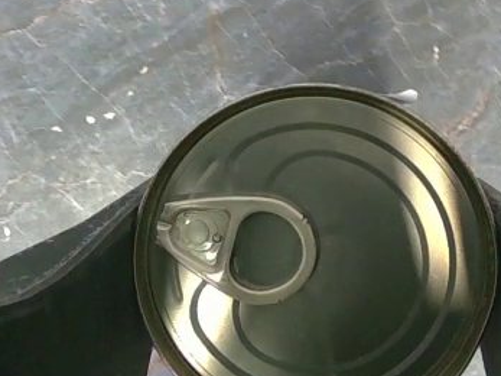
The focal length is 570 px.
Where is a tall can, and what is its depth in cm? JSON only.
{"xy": [316, 261], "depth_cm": 11.9}
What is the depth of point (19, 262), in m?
0.091
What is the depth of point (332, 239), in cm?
11.9
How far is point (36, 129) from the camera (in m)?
0.216
